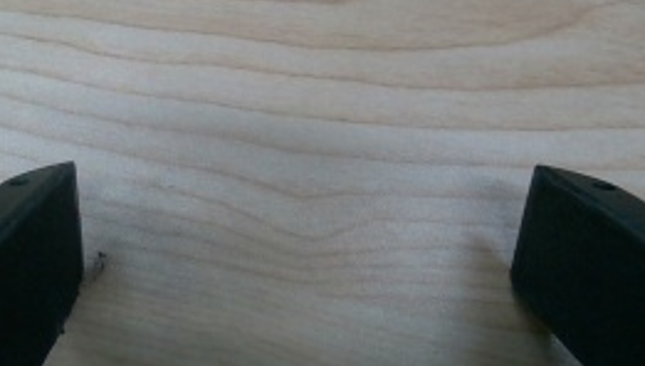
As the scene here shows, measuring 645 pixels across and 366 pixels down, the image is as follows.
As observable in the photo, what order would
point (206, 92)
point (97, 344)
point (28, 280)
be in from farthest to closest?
point (206, 92), point (97, 344), point (28, 280)

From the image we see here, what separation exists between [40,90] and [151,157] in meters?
0.032

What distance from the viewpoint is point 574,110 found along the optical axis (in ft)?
0.422

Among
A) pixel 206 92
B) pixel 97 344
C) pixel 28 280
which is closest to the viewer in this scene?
pixel 28 280

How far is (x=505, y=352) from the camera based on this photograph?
0.104 metres

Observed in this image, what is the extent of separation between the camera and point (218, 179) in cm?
11.0

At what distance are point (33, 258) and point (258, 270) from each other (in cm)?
4.4

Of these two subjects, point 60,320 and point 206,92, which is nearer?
point 60,320

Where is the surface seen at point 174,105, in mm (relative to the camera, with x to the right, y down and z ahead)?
(-33, -17, 116)

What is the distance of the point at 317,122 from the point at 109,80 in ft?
0.158

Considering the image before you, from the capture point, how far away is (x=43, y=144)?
0.108m

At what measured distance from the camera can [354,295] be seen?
0.104m

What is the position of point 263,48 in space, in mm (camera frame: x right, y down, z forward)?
(-14, -32, 126)

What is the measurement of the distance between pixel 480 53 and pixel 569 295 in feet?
0.219

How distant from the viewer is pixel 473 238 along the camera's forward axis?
11.2 cm

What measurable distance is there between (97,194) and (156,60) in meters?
0.035

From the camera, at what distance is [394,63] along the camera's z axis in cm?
12.8

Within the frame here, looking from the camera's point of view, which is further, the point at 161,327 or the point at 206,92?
the point at 206,92

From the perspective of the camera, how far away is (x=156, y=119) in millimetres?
114

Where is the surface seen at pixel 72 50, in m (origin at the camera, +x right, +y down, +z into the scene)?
(-0.059, -0.031, 0.119)

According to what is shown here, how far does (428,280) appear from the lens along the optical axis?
0.352ft
